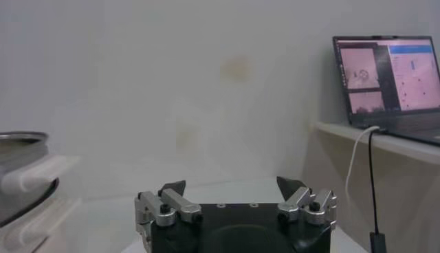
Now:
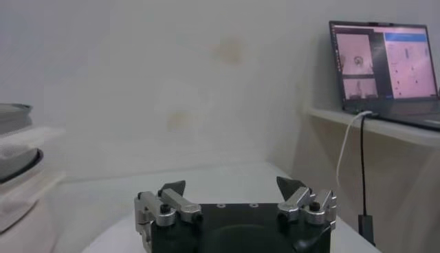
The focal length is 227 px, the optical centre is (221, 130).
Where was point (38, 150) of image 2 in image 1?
[55, 178]
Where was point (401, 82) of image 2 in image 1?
[408, 94]
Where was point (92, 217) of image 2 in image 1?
[104, 239]
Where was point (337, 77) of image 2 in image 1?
[343, 91]
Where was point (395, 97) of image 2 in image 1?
[403, 109]
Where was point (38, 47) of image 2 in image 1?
[53, 74]
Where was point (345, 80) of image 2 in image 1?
[351, 94]
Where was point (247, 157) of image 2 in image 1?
[255, 172]
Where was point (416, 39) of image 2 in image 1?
[421, 50]
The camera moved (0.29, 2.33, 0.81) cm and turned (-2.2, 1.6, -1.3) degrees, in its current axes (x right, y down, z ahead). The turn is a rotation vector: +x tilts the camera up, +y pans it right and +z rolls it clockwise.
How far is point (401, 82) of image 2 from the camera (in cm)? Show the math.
In image 1: (408, 94)
Lens distortion: small
Without the rotation = (408, 94) rotated by (2.2, -1.6, 1.3) degrees = (400, 90)
Shift in y = 90 - 82 = 8 px, too small to triangulate
Depth by eye: about 66.6 cm
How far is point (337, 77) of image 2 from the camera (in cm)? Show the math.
In image 1: (343, 91)
Lens distortion: small
Without the rotation = (343, 91) rotated by (2.2, -1.6, 1.3) degrees = (337, 85)
Shift in y = 85 - 77 = 8 px, too small to triangulate
Depth by eye: about 62.3 cm
